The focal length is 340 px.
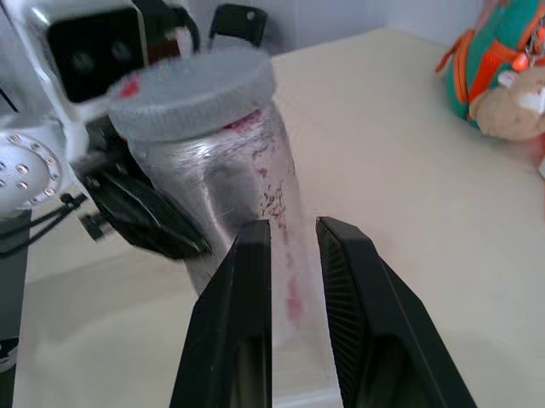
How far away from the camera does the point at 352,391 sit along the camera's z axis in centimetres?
6.7

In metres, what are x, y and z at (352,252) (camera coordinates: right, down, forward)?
(0.019, 0.011, 0.073)

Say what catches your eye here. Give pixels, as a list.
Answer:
- lid [192, 86]

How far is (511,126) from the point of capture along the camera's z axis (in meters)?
0.361

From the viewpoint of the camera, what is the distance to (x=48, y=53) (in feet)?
0.424

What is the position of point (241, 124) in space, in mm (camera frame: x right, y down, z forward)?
(-7, -23, 98)

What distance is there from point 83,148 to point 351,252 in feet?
0.454

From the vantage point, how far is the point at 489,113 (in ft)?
1.215

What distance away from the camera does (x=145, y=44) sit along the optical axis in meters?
0.150

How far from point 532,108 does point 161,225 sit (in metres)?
0.400

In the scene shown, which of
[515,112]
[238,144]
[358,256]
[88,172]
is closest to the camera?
[358,256]

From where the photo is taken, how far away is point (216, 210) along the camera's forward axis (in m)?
0.106

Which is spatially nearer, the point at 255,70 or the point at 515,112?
the point at 255,70

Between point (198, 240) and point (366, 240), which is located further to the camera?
point (198, 240)

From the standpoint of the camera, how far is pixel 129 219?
0.116 meters

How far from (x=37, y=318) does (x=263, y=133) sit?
309mm

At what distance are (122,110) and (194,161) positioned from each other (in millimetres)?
24

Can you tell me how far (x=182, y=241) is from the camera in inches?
4.39
